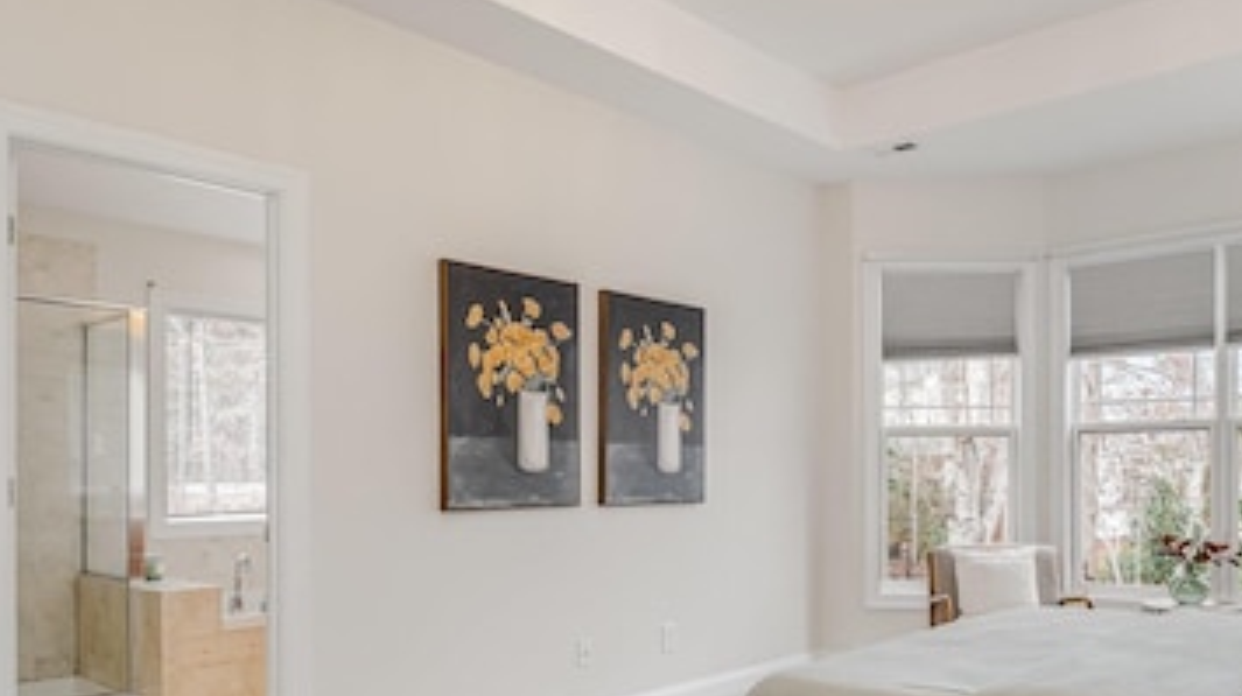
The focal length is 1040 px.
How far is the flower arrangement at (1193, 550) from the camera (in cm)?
457.8
